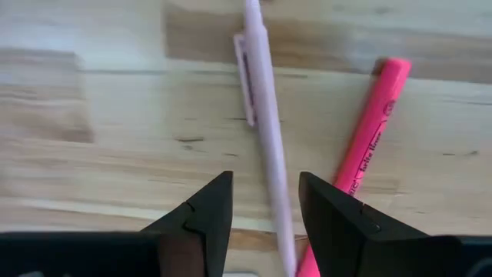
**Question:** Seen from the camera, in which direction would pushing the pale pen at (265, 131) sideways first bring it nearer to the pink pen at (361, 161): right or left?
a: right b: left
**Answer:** a

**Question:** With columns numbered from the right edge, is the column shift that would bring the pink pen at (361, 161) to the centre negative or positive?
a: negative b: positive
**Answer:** b

